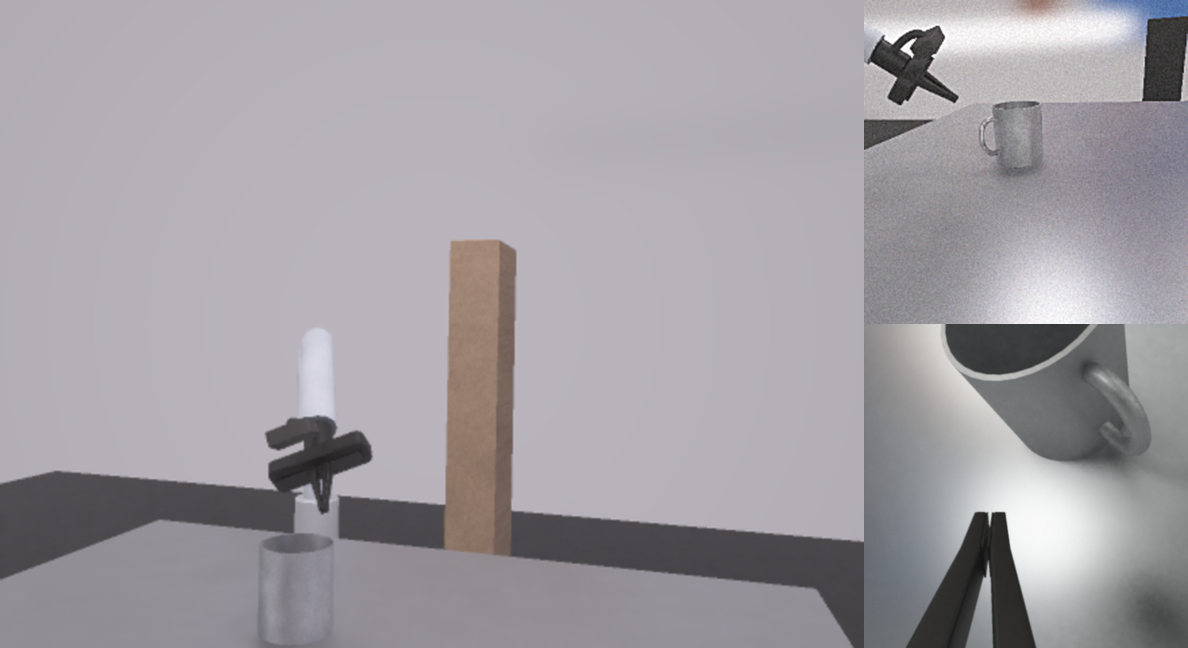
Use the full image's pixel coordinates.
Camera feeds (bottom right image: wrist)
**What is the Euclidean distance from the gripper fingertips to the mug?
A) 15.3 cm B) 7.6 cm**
B) 7.6 cm

